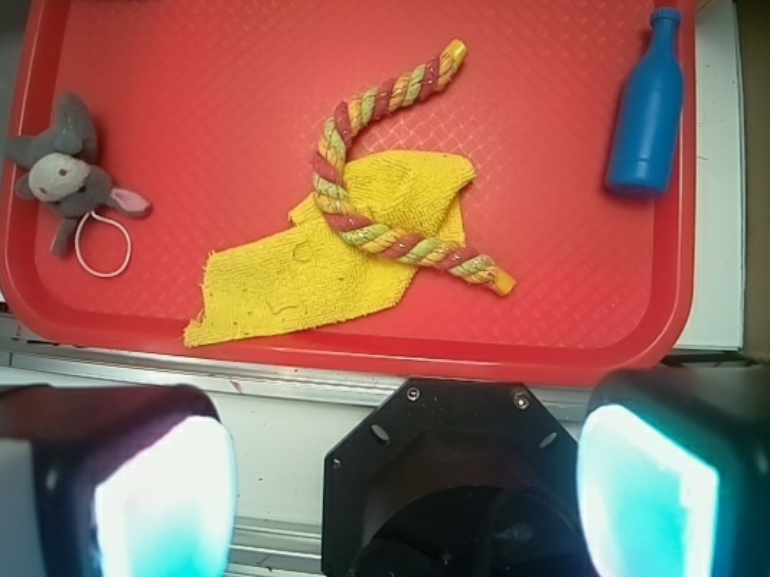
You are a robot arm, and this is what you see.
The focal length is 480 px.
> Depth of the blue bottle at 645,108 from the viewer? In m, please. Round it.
0.25 m.
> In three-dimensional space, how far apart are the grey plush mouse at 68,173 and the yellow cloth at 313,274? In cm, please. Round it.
15 cm.
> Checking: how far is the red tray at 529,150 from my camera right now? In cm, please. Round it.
28 cm.
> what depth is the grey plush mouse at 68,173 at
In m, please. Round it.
0.25 m.
